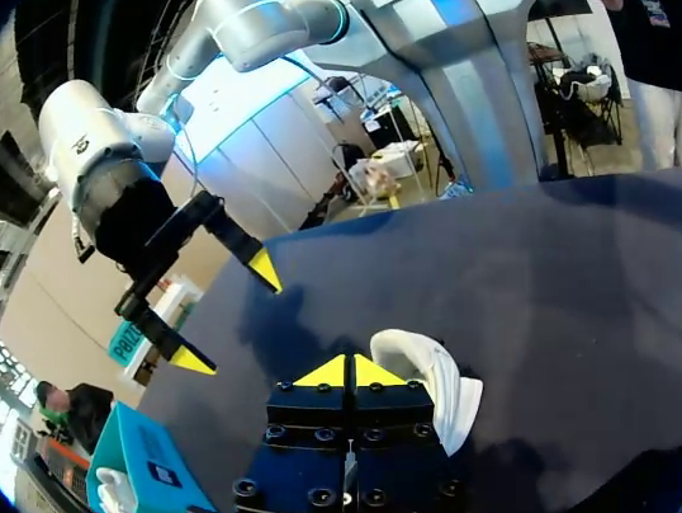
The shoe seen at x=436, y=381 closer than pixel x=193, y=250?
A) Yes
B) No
A)

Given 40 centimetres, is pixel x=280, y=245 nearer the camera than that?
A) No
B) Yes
A)

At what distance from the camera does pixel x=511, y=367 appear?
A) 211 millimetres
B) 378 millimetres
A)

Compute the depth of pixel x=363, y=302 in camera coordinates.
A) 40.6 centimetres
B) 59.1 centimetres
A)

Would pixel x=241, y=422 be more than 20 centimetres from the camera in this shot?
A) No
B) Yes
B)

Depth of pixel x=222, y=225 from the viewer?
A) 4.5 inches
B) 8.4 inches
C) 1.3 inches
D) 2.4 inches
B)

